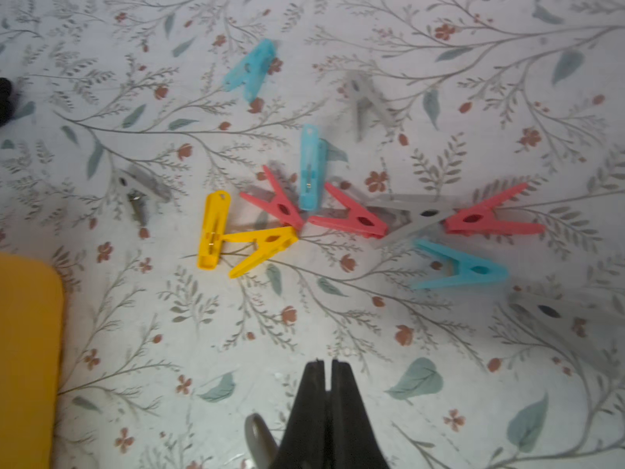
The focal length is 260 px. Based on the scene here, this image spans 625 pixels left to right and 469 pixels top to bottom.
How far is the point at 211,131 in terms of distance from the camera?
0.788 feet

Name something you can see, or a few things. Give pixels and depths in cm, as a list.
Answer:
- loose clothespins [346, 223]: 17.9 cm

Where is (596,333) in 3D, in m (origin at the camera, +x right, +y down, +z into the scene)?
(0.163, 0.053, 0.142)

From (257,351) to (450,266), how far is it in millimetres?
142

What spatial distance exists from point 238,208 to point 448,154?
0.165 meters

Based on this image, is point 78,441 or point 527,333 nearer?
point 527,333

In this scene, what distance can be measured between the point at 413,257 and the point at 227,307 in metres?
0.138

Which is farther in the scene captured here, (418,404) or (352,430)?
(418,404)

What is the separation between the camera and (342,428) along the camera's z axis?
0.218ft

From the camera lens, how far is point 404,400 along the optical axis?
0.158 meters

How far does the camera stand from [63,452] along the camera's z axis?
204 mm

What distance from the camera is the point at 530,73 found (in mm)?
183

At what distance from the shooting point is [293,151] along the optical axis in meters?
0.216

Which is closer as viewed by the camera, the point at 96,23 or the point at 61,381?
the point at 61,381

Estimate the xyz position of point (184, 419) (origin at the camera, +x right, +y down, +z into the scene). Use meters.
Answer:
(-0.088, 0.119, 0.188)

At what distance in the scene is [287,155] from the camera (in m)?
0.217

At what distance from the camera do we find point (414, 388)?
158mm

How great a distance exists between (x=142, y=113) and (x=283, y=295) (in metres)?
0.223
